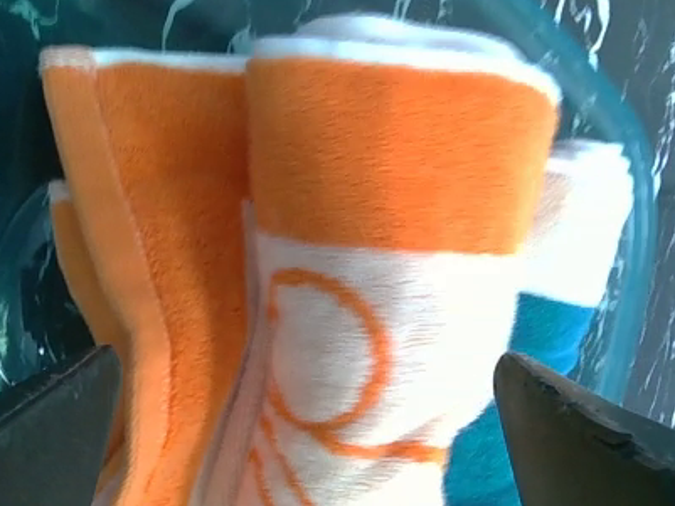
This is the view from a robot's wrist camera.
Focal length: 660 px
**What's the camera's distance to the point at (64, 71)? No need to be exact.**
It's roughly 17 cm from the lens.

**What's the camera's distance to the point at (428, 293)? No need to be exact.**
It's roughly 17 cm from the lens.

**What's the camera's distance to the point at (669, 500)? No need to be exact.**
It's roughly 8 cm from the lens.

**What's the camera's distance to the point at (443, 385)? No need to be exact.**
It's roughly 18 cm from the lens.

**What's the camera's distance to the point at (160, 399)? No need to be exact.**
It's roughly 17 cm from the lens.

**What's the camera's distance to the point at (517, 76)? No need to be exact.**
It's roughly 17 cm from the lens.

